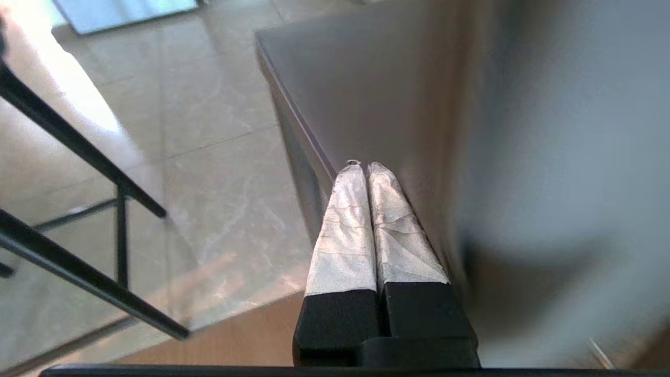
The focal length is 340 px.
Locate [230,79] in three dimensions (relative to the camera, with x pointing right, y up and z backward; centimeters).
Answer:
(-43.9, 46.7, -139.6)

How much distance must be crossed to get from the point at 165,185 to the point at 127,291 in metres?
0.494

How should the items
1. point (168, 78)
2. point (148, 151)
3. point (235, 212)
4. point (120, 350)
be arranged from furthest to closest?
point (168, 78) → point (148, 151) → point (235, 212) → point (120, 350)

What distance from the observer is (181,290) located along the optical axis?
82.1 centimetres

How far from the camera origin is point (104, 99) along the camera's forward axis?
136.9 centimetres

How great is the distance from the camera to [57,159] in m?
1.152

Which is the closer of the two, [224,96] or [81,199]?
[81,199]

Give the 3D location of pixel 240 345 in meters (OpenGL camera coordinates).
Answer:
(-0.209, -0.332, -0.733)

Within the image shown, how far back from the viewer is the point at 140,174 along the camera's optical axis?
42.66 inches

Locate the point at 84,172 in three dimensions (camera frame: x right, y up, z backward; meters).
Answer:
(-0.836, 0.069, -1.108)

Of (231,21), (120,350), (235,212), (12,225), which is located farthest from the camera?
(231,21)

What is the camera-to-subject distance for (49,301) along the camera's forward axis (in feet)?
2.680

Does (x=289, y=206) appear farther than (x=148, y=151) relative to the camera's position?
No

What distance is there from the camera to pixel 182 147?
3.776 feet

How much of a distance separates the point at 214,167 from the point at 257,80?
488mm

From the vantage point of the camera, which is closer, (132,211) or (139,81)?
(132,211)

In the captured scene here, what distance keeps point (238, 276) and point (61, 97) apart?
1.231 m

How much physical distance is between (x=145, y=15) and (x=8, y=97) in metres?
1.549

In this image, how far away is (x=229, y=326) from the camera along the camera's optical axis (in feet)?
2.492

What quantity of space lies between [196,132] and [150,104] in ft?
0.968

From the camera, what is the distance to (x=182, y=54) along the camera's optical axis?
1.554 meters

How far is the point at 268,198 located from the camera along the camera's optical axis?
988 mm

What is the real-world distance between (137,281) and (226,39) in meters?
1.238
